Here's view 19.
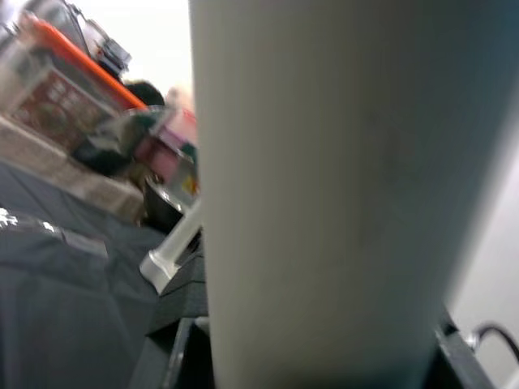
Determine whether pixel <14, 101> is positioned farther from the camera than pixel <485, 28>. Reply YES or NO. YES
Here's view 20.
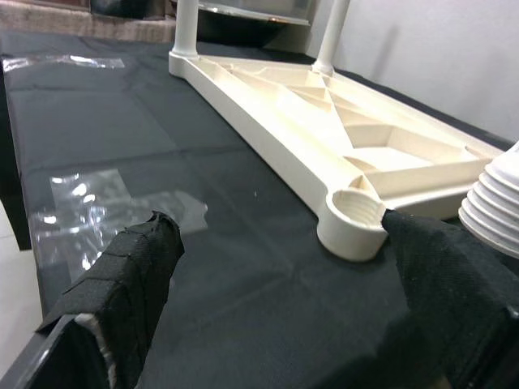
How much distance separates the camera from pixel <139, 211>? Its depth is about 279 millimetres.
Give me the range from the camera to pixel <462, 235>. About 78 millimetres from the camera.
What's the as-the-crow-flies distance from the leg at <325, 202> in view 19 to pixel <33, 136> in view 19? Just about 1099 millimetres.
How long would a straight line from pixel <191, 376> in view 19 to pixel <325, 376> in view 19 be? Approximately 26 millimetres.
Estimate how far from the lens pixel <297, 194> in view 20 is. I'd say 340 millimetres.
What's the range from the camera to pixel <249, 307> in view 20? Pixel <249, 307> in view 20 sits about 216 millimetres away.
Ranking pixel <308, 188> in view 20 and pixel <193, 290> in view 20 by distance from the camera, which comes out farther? That would be pixel <308, 188> in view 20.
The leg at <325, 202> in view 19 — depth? That's 56 millimetres.
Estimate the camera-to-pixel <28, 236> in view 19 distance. The depth is 447 millimetres.
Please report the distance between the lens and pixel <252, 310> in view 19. About 64 millimetres.
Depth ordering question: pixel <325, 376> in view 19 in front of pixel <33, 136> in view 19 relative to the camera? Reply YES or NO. YES
